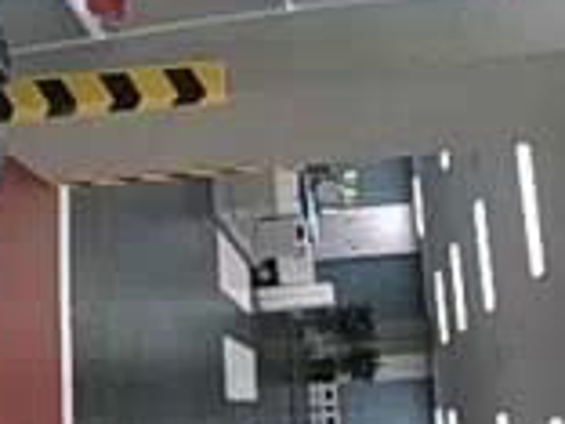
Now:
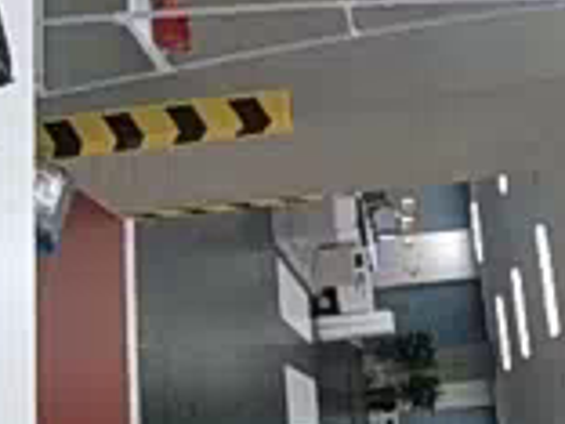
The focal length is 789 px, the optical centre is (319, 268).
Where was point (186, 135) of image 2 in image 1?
[121, 104]
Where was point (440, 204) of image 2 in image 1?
[382, 179]
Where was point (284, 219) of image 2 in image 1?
[224, 189]
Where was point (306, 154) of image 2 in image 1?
[242, 126]
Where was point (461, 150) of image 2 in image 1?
[397, 127]
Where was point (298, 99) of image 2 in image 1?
[235, 71]
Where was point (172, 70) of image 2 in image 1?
[106, 37]
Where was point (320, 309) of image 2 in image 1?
[260, 281]
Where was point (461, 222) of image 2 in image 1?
[403, 197]
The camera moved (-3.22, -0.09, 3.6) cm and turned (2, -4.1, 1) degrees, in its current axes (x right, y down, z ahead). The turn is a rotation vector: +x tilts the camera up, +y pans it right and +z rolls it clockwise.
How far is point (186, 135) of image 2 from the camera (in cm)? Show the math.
In image 1: (121, 104)
Lens distortion: small
Without the rotation = (121, 104) rotated by (-2, 4.1, -1) degrees = (179, 138)
Disparity in x = 179 - 186 = -7 px, too small to triangulate
Depth by eye: about 229.6 cm
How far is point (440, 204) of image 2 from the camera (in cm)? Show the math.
In image 1: (382, 179)
Lens distortion: small
Without the rotation = (382, 179) rotated by (-2, 4.1, -1) degrees = (438, 205)
Disparity in x = 438 - 440 = -2 px, too small to triangulate
Depth by eye: about 1229.4 cm
